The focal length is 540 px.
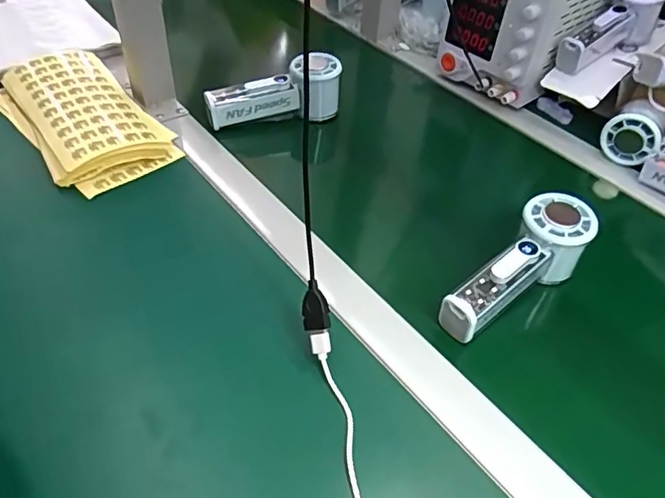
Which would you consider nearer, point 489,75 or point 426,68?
point 489,75

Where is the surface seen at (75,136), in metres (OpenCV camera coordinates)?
(-0.251, -0.110, 0.531)

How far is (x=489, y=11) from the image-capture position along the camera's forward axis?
602mm

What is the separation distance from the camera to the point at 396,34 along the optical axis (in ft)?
2.523

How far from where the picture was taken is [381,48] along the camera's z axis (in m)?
0.754

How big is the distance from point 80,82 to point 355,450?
501 mm

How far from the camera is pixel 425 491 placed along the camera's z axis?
0.337 metres

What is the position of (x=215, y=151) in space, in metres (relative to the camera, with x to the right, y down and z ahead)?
(-0.129, -0.108, 0.597)

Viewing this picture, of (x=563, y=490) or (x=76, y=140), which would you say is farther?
(x=76, y=140)

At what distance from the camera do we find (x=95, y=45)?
27.37 inches

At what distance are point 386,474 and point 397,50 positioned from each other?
1.918 ft

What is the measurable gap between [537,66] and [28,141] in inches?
22.05

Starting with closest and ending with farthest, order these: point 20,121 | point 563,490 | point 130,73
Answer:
point 563,490 → point 20,121 → point 130,73

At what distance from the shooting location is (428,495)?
33.6 centimetres

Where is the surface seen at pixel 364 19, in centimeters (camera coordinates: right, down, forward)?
(4.4, -32.0, 75.2)

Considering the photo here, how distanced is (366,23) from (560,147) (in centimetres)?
32.2

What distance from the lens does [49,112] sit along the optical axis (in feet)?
1.848

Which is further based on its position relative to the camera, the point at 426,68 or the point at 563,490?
the point at 426,68

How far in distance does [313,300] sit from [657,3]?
537 millimetres

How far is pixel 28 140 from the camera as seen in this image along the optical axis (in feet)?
1.889

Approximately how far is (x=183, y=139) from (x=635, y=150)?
1.597 ft

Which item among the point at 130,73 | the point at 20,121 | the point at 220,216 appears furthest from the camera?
the point at 130,73

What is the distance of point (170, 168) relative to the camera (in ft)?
1.814
